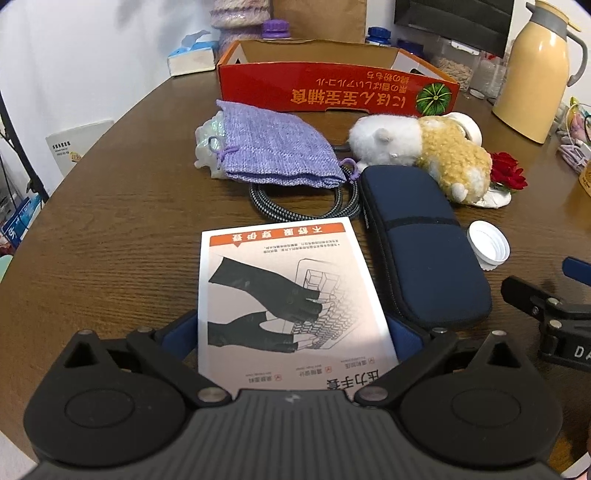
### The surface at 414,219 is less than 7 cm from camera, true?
no

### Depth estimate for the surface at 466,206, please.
0.221 m

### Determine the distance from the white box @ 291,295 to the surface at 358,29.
0.602 m

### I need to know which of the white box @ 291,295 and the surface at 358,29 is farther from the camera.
the surface at 358,29

